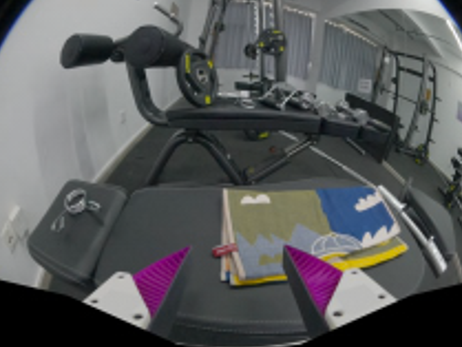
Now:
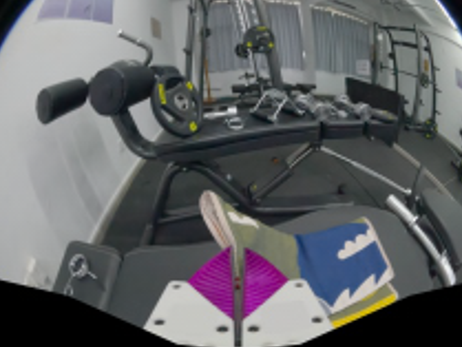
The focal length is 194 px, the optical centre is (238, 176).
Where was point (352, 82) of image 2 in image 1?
[352, 98]
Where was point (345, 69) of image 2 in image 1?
[347, 86]
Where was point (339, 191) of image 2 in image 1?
hidden
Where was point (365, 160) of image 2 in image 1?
[354, 170]
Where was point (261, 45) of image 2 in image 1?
[273, 47]
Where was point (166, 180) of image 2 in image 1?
[169, 149]
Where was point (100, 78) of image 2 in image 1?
[141, 32]
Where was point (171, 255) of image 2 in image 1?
[184, 193]
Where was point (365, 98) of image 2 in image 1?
hidden
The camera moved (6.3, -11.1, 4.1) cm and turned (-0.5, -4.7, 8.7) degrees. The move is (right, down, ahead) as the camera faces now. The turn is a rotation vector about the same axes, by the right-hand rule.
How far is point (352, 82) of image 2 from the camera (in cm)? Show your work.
Same point in image 1: (352, 98)
Lens distortion: too large to triangulate
Depth ≈ 238.4 cm
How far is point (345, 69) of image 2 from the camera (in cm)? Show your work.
Same point in image 1: (347, 86)
Lens distortion: too large to triangulate
Depth ≈ 393.2 cm
